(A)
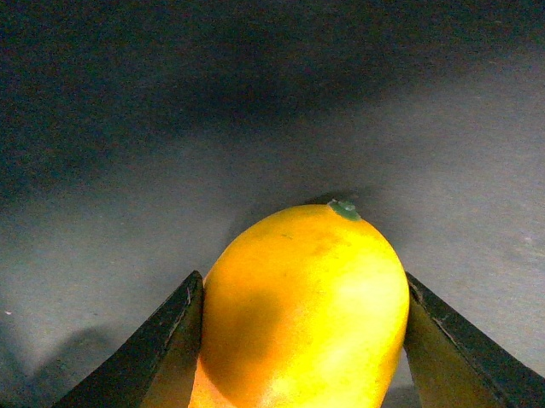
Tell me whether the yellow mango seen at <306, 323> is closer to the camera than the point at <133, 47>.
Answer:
Yes
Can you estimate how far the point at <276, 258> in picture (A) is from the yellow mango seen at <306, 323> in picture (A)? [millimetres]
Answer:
17 millimeters
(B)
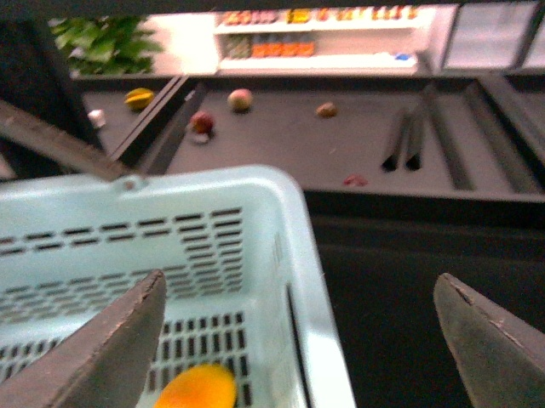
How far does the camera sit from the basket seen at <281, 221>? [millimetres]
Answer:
253 millimeters
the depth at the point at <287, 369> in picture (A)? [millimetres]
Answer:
77 millimeters
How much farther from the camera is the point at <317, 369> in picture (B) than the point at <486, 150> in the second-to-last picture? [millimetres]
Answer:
78 millimeters
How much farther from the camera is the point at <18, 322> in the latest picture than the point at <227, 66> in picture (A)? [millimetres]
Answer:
261 millimeters
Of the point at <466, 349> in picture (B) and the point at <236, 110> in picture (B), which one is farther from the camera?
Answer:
The point at <236, 110> in picture (B)
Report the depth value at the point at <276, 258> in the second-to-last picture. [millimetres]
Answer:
85 millimeters
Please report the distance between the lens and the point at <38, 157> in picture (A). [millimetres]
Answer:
139 millimeters
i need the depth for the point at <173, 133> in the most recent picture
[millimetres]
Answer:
1195 millimeters
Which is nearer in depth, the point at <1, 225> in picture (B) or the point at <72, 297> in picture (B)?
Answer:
The point at <1, 225> in picture (B)
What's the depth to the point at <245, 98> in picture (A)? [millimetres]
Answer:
120 millimeters
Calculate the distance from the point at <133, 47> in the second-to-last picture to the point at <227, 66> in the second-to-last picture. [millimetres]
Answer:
36 millimeters
